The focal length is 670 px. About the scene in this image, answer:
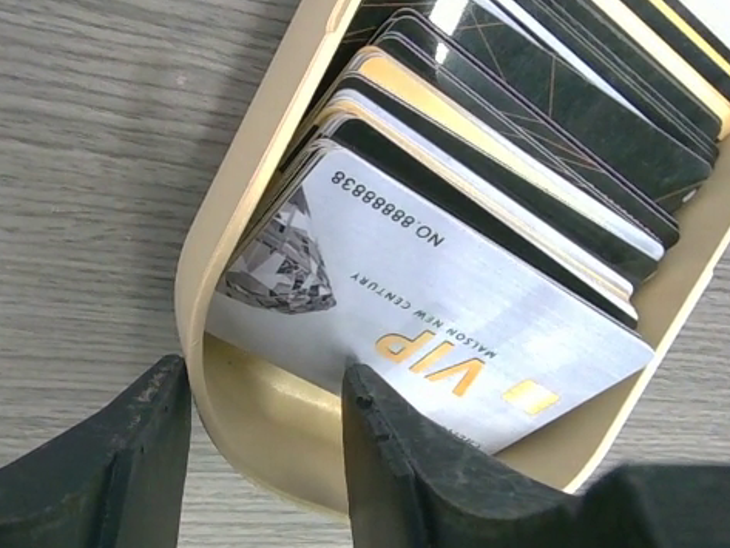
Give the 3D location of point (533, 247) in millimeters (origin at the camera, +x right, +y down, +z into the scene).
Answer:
(33, -5, 139)

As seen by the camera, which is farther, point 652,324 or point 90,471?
point 652,324

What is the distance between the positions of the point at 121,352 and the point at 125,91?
6.1 cm

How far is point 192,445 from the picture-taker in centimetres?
16.8

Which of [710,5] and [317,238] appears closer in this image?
[317,238]

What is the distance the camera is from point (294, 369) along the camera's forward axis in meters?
0.146

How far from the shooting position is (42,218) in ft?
0.466

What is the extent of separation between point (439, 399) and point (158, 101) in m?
0.092

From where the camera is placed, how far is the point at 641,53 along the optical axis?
5.86 inches

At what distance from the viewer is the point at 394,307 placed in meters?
0.137

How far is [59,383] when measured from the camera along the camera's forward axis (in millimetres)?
152

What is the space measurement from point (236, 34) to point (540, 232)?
7.9 centimetres

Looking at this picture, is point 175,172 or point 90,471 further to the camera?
point 175,172

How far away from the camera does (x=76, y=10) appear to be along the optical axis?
0.135 metres

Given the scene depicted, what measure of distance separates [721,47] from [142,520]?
15.5 centimetres

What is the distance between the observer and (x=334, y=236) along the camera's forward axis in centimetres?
12.7

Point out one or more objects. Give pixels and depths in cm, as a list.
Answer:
- silver VIP card [425,324]: 14.0 cm

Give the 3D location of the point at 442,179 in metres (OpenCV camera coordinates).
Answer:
(0.014, -0.018, 0.130)
